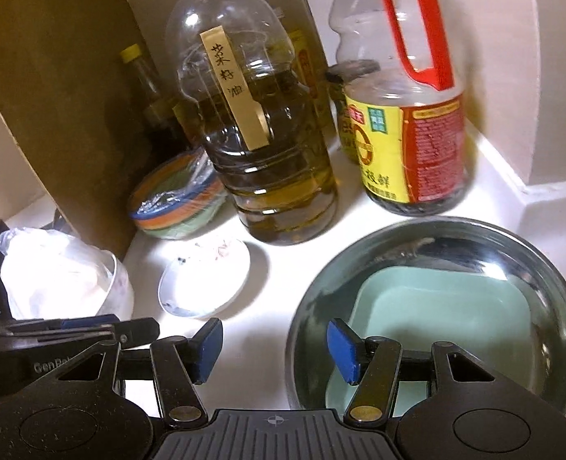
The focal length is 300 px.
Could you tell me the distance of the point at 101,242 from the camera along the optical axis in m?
0.346

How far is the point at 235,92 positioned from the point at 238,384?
22.9 cm

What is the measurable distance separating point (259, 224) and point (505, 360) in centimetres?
25.6

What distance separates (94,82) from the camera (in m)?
0.332

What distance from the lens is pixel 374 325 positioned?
0.222 meters

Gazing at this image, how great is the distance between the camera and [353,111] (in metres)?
0.260

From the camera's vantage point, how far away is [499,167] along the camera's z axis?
23.2 centimetres

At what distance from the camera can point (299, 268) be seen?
29.8cm

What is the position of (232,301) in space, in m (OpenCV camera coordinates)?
(-0.049, 0.070, 0.291)

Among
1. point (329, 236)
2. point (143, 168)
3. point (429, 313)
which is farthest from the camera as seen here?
point (143, 168)

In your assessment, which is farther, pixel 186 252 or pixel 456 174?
pixel 186 252

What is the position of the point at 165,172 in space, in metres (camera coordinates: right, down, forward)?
(-0.173, -0.086, 0.430)

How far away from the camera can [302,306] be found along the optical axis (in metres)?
0.222

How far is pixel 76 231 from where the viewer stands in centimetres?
30.4

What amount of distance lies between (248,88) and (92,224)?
10.30 inches

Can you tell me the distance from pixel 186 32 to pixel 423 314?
0.944 ft

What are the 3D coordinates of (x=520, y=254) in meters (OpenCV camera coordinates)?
(0.186, 0.016, 0.187)

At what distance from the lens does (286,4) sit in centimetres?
33.9

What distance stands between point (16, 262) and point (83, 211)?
0.107 meters

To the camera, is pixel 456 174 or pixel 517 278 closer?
pixel 517 278

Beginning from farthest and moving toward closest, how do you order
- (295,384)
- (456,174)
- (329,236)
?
(329,236) → (456,174) → (295,384)

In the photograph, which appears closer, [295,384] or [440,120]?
[295,384]

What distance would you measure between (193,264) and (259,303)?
104 millimetres
